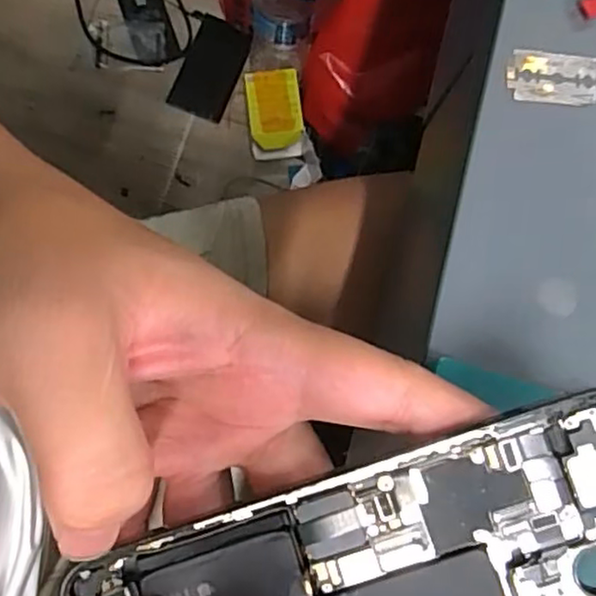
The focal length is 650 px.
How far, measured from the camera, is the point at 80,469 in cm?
13.4

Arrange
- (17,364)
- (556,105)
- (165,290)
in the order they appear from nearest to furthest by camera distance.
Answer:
(17,364) → (165,290) → (556,105)

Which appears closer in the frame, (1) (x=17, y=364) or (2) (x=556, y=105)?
(1) (x=17, y=364)

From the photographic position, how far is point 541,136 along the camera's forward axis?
0.254m

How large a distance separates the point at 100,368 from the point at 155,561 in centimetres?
6.4

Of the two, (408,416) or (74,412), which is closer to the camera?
(74,412)

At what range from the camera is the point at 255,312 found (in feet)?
0.548

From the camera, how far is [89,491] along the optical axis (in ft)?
0.441

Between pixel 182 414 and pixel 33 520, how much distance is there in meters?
0.236

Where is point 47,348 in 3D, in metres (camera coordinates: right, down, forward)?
(-0.051, 0.010, 0.133)

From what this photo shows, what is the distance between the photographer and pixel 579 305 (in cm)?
24.6

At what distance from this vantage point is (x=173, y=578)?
6.69 inches

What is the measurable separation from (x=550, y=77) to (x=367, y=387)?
0.547ft

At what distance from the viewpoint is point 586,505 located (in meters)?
0.163

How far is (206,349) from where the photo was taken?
16.2 cm

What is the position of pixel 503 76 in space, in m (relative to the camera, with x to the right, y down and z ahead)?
(0.081, -0.087, 0.255)

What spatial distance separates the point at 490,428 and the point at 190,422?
0.084 metres

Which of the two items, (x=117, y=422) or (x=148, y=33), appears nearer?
(x=117, y=422)

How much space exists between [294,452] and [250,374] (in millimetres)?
29

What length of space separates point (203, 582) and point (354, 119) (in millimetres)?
812

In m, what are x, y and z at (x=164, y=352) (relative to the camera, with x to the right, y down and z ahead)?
(-0.033, 0.013, 0.160)

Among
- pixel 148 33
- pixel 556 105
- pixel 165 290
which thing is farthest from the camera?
pixel 148 33

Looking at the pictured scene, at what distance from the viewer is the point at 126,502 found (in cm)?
13.7
